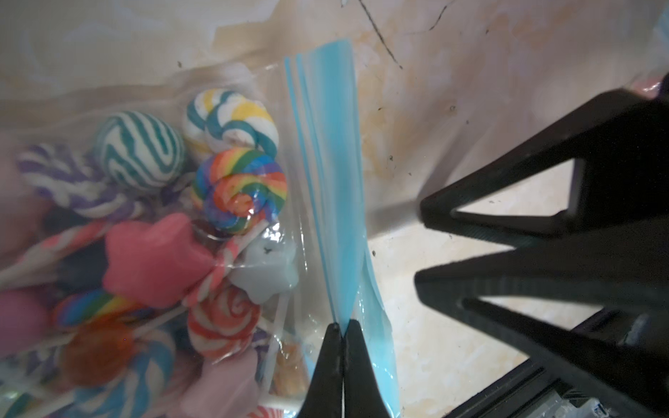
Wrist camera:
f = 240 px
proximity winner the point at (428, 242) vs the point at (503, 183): the point at (503, 183)
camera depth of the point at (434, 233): 12.6 centimetres
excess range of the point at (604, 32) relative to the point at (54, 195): 7.5 centimetres
